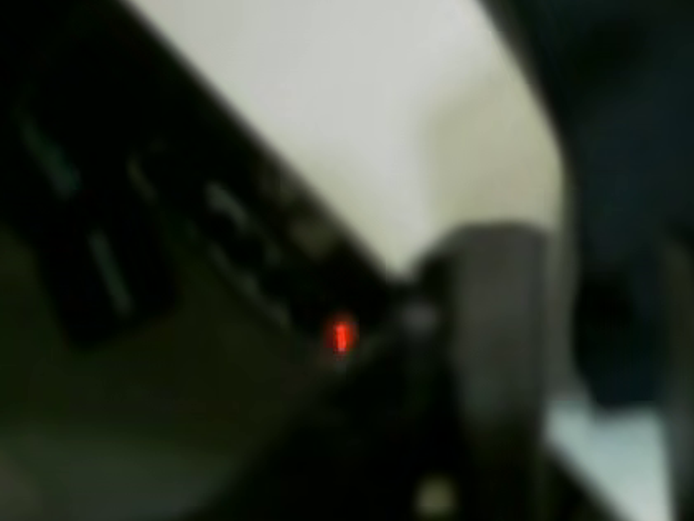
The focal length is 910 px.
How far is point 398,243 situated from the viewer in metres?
0.17

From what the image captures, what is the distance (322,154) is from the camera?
183 millimetres

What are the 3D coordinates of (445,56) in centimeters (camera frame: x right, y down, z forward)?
(2.0, -3.8, 17.7)

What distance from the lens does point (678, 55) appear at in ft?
0.47

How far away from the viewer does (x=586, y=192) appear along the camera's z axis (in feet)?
0.47

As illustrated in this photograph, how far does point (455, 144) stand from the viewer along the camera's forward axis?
0.571 feet

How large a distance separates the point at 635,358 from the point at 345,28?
3.43 inches

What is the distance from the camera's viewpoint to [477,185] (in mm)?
171

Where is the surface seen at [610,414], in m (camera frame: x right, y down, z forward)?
(0.043, 0.025, 0.142)

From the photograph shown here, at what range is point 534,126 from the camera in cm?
16.9

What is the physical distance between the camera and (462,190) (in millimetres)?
172

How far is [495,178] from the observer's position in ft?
0.56

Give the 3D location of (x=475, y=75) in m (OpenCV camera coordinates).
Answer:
(0.025, -0.035, 0.174)
